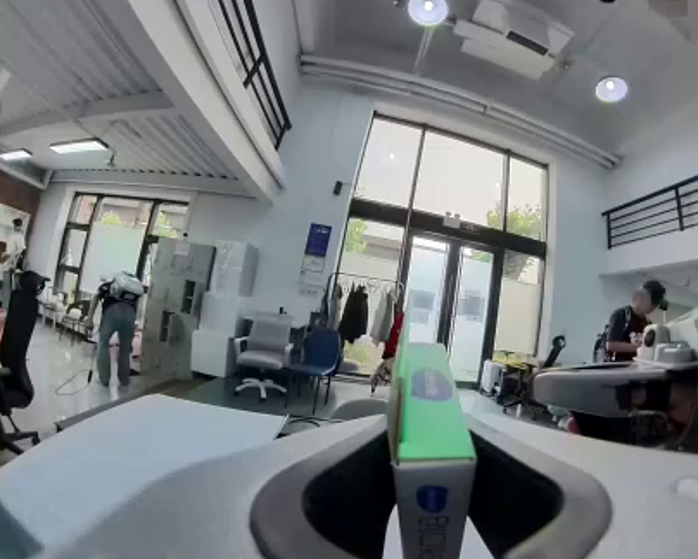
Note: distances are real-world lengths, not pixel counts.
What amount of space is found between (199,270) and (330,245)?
176.2 centimetres

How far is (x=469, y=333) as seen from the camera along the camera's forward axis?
3836mm

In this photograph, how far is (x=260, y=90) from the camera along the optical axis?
9.709ft

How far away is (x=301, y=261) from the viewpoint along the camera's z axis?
3.76m

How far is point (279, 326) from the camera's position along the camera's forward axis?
314.6 centimetres

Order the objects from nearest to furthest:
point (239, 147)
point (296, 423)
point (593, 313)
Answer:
point (296, 423), point (239, 147), point (593, 313)

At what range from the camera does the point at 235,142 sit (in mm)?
2471

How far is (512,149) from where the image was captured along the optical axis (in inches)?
158.88

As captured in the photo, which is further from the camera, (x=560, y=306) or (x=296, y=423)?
(x=560, y=306)

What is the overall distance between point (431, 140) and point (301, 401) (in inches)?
178.37

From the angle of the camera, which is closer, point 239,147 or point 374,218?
point 239,147

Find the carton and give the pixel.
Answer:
(432, 454)

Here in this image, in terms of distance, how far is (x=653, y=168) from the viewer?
227.8cm

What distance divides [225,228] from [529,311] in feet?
16.72

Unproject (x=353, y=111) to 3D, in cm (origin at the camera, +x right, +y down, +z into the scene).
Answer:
(-5.2, -283.3, 404.5)

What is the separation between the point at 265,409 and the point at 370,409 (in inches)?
77.11

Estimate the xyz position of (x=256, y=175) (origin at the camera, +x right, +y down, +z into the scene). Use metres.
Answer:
(-1.147, -1.239, 3.104)

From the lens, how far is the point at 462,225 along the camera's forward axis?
155.85 inches
